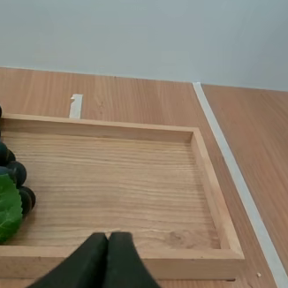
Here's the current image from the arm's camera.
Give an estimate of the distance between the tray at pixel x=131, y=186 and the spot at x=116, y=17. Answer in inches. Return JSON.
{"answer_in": 9.6}
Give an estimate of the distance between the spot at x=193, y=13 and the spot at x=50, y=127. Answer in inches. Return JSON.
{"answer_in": 9.5}
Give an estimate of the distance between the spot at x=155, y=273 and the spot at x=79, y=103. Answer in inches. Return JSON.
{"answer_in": 9.6}
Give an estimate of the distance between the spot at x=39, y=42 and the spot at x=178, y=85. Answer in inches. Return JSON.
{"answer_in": 7.7}
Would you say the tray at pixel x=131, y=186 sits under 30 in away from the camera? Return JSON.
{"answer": true}
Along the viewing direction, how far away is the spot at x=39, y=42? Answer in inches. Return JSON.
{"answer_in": 17.6}
